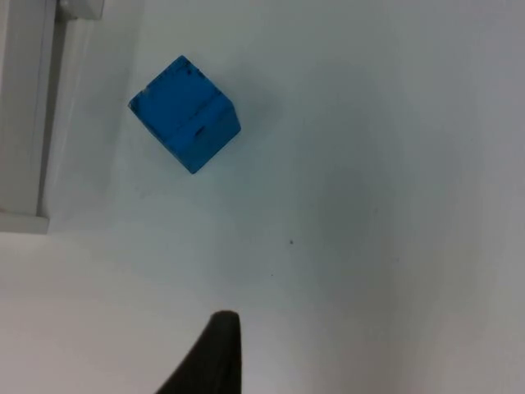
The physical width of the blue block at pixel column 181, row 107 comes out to 0.064 m.
